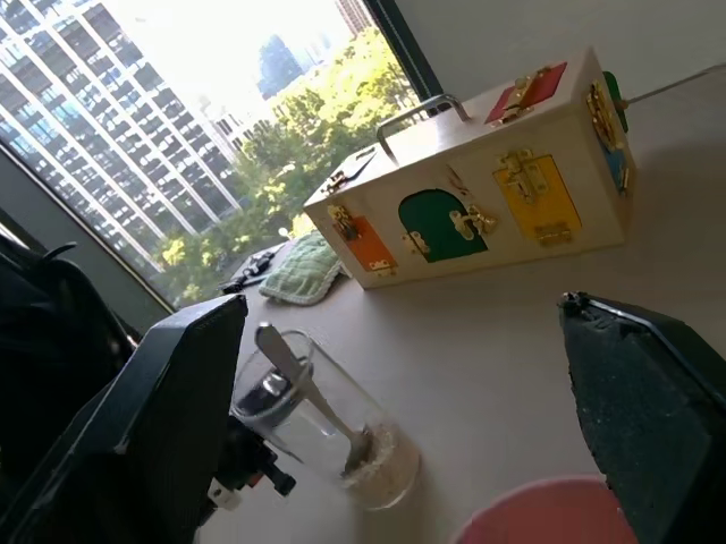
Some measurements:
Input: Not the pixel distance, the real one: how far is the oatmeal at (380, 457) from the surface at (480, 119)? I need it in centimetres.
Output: About 28 cm
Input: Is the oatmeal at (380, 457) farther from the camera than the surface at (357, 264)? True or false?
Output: False
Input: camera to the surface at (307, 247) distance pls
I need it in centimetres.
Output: About 69 cm
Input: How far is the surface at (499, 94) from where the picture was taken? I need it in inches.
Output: About 16 in
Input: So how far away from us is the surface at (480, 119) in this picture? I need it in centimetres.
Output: About 38 cm
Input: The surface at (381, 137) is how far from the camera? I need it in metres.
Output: About 0.45 m
